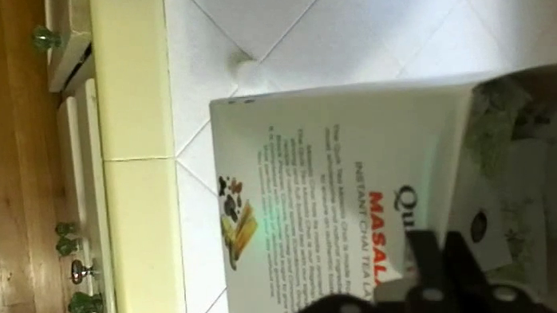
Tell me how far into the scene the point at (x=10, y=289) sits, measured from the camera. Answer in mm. ~1299 mm.
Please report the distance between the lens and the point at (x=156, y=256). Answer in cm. ~49.2 cm.
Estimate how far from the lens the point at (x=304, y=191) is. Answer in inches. ~8.1 in.
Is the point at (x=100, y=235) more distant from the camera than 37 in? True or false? False.
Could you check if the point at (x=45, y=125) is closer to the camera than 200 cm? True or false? True.
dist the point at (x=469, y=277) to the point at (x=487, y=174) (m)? ~0.050 m.
